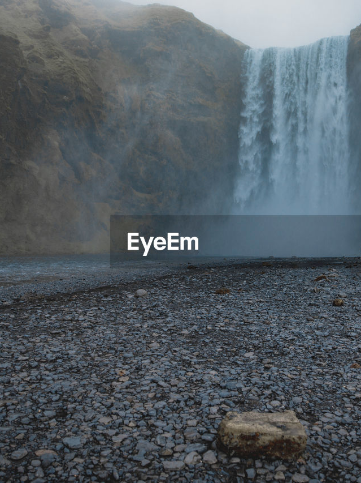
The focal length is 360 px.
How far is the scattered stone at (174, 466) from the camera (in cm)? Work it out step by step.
Edge pixels: (162, 465), (184, 465)
Physical span ≈ 20.7 cm
Span in the image = 184 - 162 = 22 px
Depth = focal length * physical span / span in the image = 360 * 20.7 / 22 = 338.7 cm
